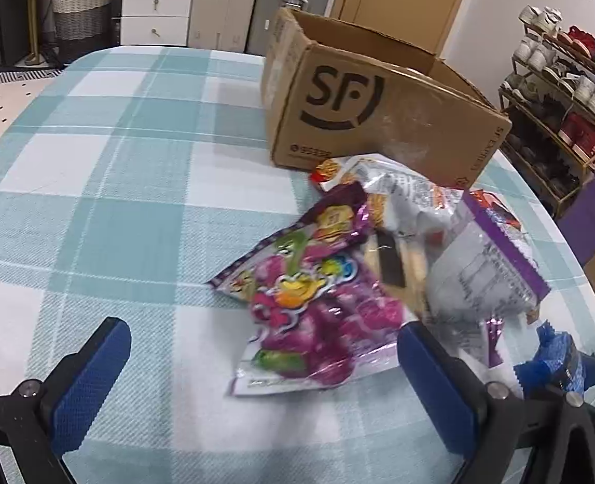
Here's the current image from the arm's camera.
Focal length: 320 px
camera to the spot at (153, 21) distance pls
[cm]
Depth: 135.1 centimetres.
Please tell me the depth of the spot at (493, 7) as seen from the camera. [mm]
That's 1656 millimetres.
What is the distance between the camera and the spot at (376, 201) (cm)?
The spot at (376, 201) sits about 22.0 centimetres away.
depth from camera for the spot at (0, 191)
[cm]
Close to 17.7 centimetres.
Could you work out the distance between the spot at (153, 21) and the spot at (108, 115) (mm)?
My estimate is 1652 millimetres.
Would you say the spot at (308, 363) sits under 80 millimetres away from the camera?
no
